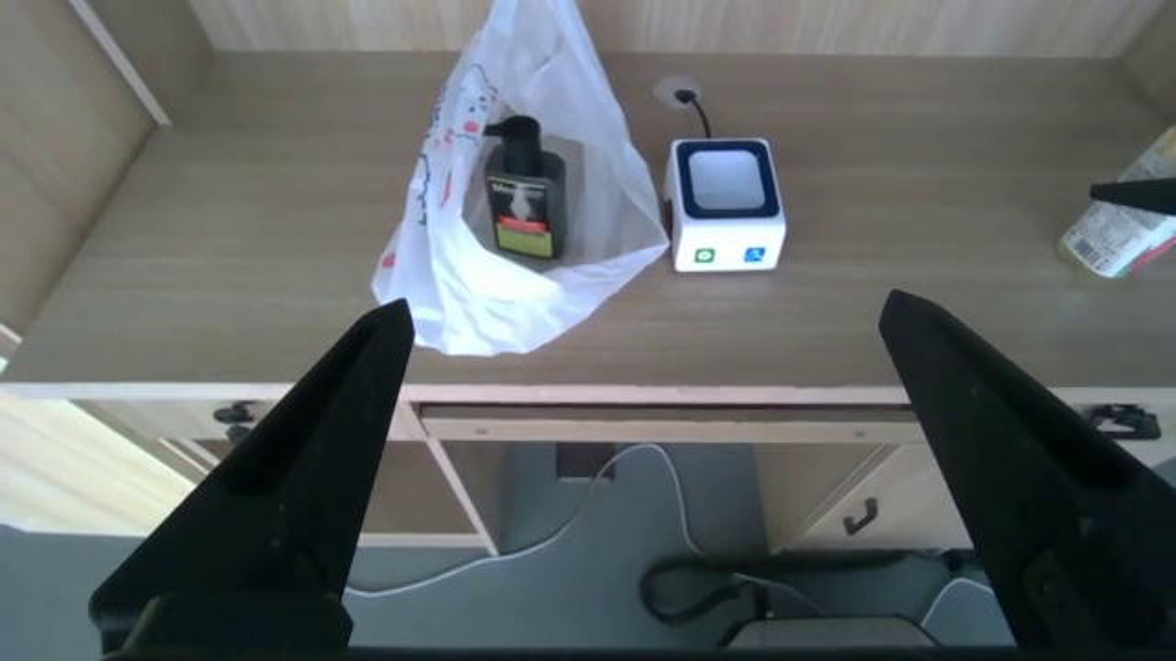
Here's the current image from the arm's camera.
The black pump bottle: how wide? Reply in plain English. I'd estimate 6.3 cm.
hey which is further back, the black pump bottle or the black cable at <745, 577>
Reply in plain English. Farther: the black cable
